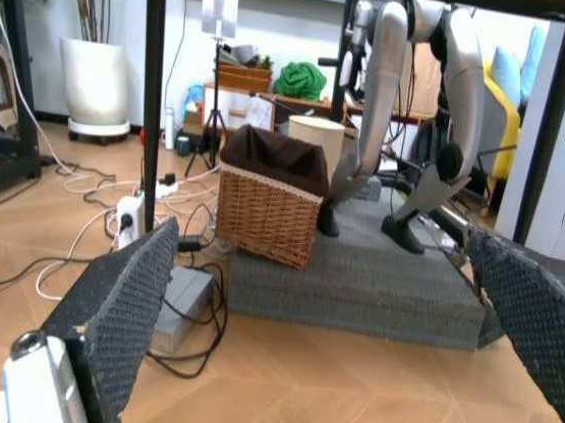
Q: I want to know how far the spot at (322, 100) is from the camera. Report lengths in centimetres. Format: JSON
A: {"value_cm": 229.1}
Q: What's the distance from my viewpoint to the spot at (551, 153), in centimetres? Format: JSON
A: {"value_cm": 95.4}
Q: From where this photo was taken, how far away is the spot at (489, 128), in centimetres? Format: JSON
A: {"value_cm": 203.6}
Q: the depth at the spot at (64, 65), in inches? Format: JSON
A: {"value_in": 83.6}
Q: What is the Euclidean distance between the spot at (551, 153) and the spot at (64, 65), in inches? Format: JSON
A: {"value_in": 100.2}
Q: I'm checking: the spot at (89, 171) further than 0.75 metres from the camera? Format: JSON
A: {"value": true}
